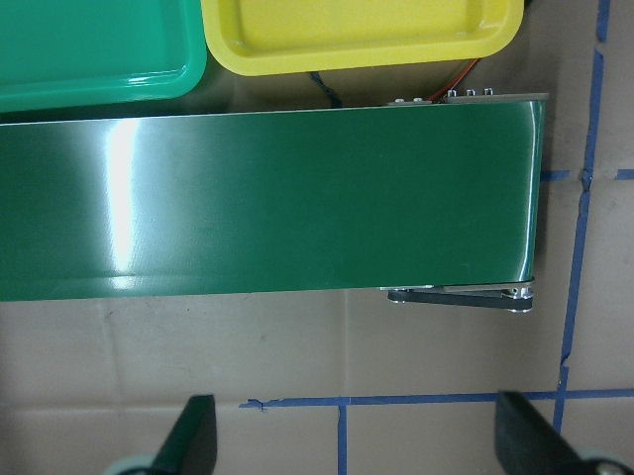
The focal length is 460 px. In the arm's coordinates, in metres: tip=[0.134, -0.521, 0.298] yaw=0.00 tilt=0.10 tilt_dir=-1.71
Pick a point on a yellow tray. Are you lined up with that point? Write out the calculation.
Yellow tray: at (259, 37)
Going straight down, the gripper lands at: (338, 255)
Error right in the picture ~ -0.066 m
Error up in the picture ~ 0.186 m
Picture right, in the arm's axes = (cos(yaw), sin(yaw)) = (cos(0.00), sin(0.00)) = (1.000, 0.000)
Picture up, in the arm's axes = (-sin(yaw), cos(yaw)) = (0.000, 1.000)
Move = error right * picture right + error up * picture up = -0.066 * (1.000, 0.000) + 0.186 * (0.000, 1.000) = (-0.066, 0.186) m
Target = tip + move = (0.134, -0.521) + (-0.066, 0.186) = (0.068, -0.335) m
Length of the move = sqrt((-0.066)**2 + 0.186**2) = 0.197 m
Lined up (within 0.02 m)? 0.197 >= 0.02, so no
